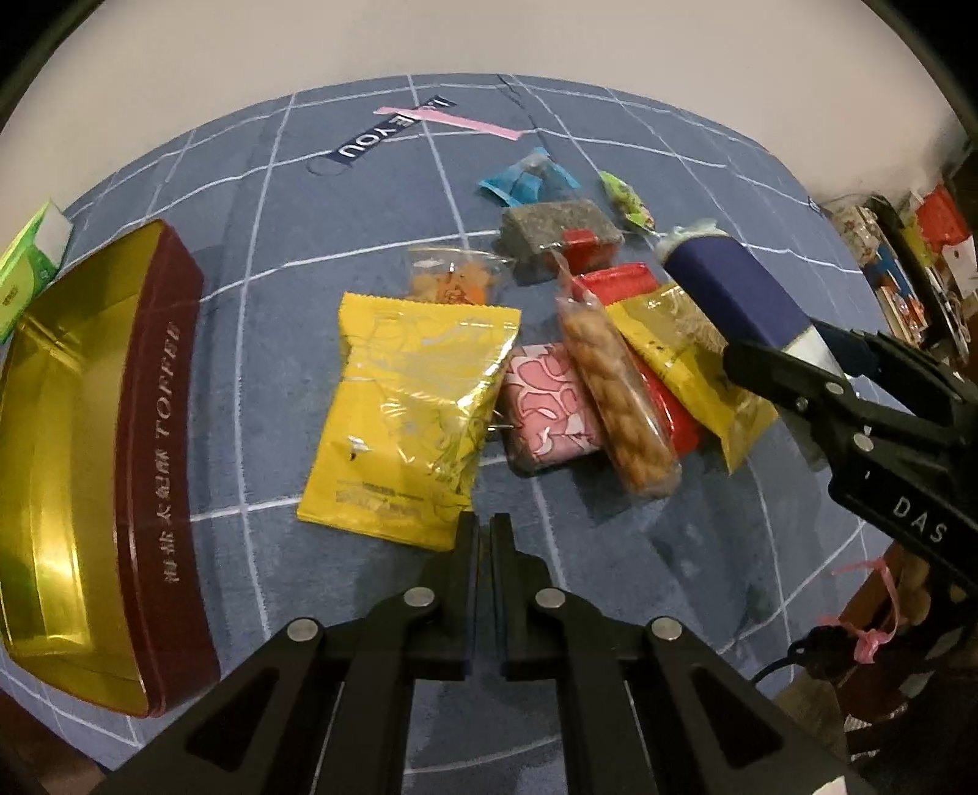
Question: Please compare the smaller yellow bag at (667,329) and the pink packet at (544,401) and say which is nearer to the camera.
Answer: the pink packet

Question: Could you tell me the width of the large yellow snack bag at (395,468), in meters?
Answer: roughly 0.056 m

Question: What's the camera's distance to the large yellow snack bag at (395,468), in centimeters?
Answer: roughly 12.3 cm

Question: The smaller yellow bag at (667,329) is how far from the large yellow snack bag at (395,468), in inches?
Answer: roughly 5.3 in

